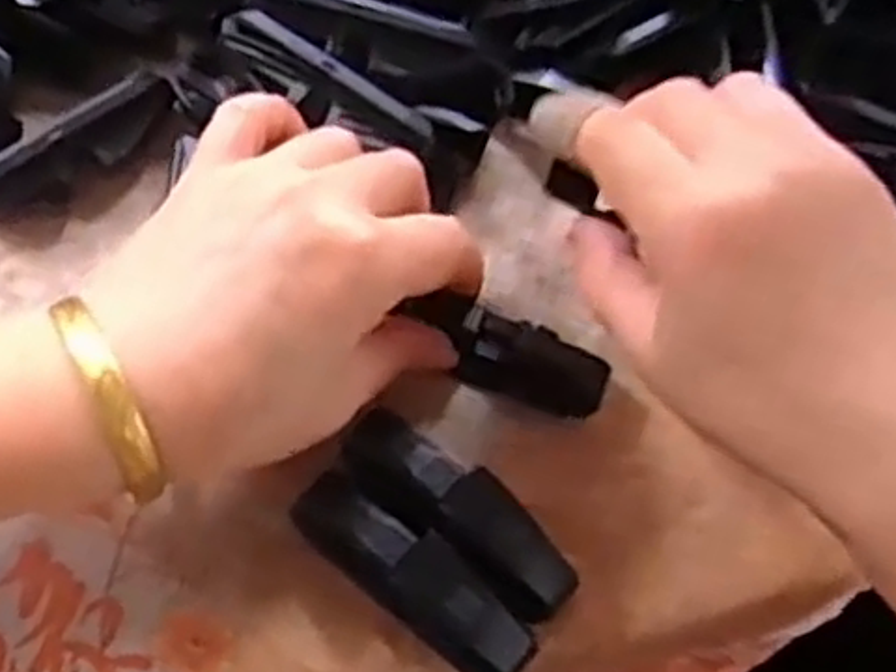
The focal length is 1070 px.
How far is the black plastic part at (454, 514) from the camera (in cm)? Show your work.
Endpoints: (353, 424), (569, 597)
Physical size ~ 7.6 cm
Apparent size = sqrt((569 - 353)**2 + (597 - 424)**2) = 277 px
Depth = focal length * physical size / apparent size = 1070 * 7.6 / 277 = 29.4 cm
